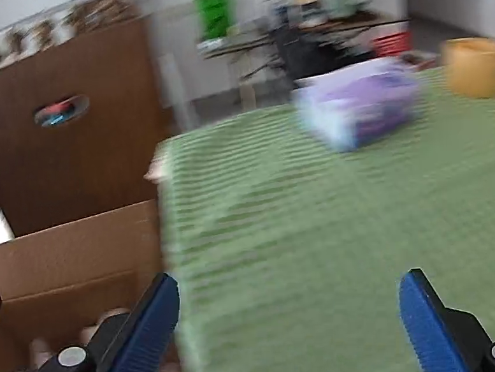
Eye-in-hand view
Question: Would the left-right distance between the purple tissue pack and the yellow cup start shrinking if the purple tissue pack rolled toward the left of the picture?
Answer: No

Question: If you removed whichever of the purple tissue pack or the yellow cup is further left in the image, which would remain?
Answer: The yellow cup

